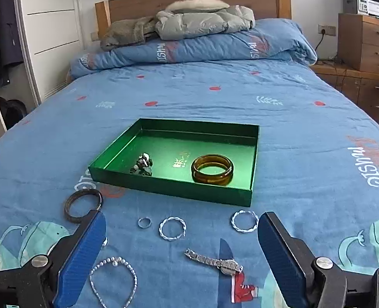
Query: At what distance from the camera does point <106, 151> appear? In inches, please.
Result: 19 inches
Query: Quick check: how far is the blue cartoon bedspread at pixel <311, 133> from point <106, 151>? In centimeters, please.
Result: 48 centimeters
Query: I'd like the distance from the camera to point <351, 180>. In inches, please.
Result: 15 inches
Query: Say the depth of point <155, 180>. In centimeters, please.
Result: 38 centimeters
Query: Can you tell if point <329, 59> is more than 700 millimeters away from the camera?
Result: Yes
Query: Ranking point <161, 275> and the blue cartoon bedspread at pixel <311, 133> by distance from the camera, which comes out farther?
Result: The blue cartoon bedspread at pixel <311, 133>
